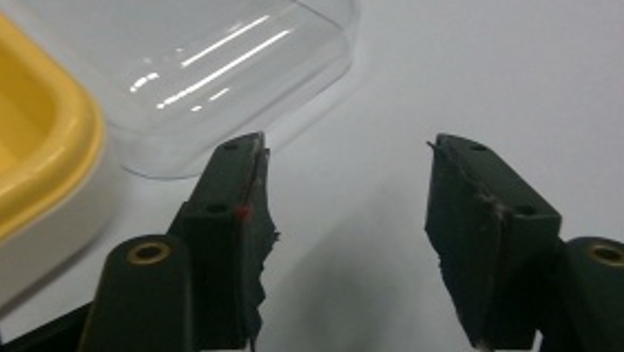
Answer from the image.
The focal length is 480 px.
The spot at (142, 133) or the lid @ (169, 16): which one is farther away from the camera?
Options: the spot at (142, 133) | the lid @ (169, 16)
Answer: the lid @ (169, 16)
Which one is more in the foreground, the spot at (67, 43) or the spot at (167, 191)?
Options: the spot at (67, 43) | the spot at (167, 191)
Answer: the spot at (167, 191)
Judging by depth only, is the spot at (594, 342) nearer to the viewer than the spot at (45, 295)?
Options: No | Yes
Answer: Yes
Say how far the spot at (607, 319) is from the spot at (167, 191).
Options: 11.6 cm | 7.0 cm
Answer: 11.6 cm
